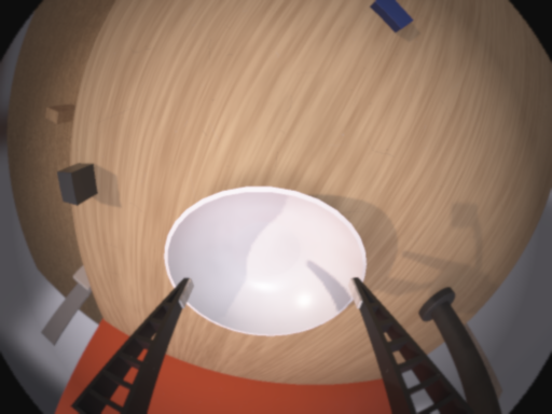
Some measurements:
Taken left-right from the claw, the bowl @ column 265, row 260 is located 0.3 in to the left.
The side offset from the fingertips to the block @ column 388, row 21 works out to 4.3 in to the right.
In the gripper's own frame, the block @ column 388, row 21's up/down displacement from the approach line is 8.5 in up.
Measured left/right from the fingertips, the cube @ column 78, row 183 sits 8.8 in to the left.
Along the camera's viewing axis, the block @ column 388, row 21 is 3.8 in out.
